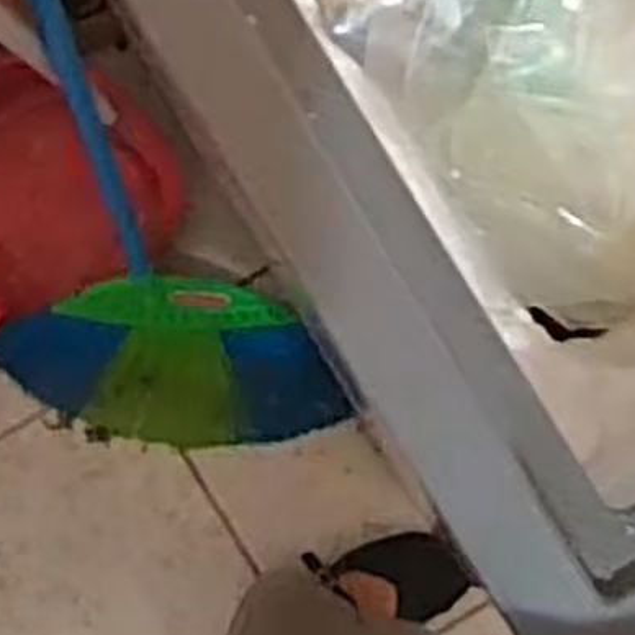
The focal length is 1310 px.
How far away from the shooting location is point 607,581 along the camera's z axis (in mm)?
528

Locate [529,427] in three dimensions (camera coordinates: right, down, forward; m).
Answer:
(0.087, 0.046, 0.538)

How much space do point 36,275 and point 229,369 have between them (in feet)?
0.74

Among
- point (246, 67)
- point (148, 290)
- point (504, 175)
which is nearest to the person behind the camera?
point (246, 67)

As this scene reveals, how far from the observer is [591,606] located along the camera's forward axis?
1.709ft

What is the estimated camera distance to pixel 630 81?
2.394 feet

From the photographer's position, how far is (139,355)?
4.170 feet

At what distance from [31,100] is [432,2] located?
0.61m

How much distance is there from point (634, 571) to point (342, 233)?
0.590ft

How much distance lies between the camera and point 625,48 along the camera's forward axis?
0.73 meters

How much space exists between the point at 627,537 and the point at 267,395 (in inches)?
30.34

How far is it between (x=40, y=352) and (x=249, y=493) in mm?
248

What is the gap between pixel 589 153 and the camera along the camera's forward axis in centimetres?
73.0

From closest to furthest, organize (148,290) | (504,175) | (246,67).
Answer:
(246,67) → (504,175) → (148,290)

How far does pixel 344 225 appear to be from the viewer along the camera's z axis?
0.53 metres

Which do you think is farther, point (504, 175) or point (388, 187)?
point (504, 175)

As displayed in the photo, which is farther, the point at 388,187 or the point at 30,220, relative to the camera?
the point at 30,220

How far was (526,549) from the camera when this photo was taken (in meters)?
0.53

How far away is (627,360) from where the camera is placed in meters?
0.71

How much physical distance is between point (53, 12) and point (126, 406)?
51.6 cm

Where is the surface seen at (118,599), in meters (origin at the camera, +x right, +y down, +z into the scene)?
(-0.198, 0.281, 1.280)

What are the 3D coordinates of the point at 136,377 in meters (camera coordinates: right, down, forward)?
(-0.178, 0.059, 1.277)

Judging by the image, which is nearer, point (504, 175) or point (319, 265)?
point (319, 265)
